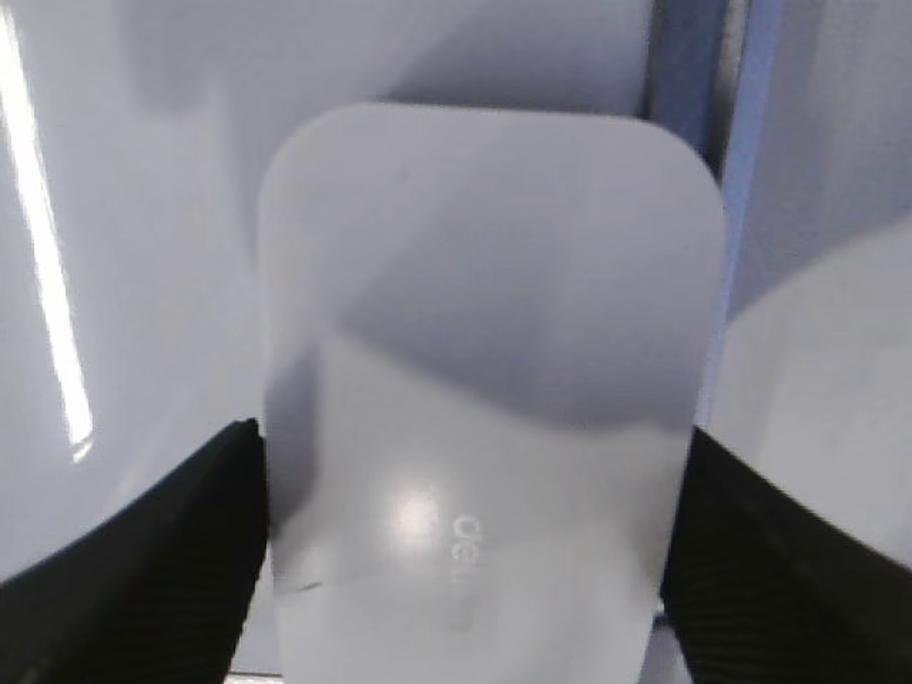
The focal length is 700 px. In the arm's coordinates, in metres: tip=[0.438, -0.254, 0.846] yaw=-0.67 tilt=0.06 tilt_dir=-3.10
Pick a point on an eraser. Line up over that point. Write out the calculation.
Eraser: at (486, 398)
Where the gripper would land: (452, 462)
Offset right in the picture: about 0.005 m
Offset up in the picture: about 0.023 m
Picture right, in the arm's axes = (cos(yaw), sin(yaw)) = (cos(-0.67), sin(-0.67)) = (0.784, -0.621)
Picture up, in the arm's axes = (-sin(yaw), cos(yaw)) = (0.621, 0.784)
Move = offset right * picture right + offset up * picture up = 0.005 * (0.784, -0.621) + 0.023 * (0.621, 0.784) = (0.018, 0.015) m
Goal = tip + move = (0.438, -0.254) + (0.018, 0.015) = (0.456, -0.239) m
Distance to move = sqrt(0.018^2 + 0.015^2) = 0.023 m
Lined up already (within 0.02 m)? 0.023 >= 0.02, so no
